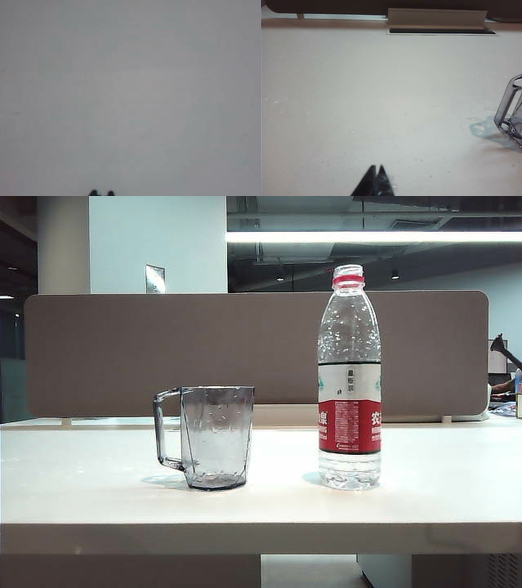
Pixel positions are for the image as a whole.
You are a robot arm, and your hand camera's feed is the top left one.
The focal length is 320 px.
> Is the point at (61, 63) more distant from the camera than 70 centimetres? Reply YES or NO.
NO
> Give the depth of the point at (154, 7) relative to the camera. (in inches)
17.5
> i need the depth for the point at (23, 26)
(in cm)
42.7
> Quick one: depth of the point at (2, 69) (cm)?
35.6
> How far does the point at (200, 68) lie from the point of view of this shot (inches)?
13.0
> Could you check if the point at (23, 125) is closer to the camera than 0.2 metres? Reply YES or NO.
NO
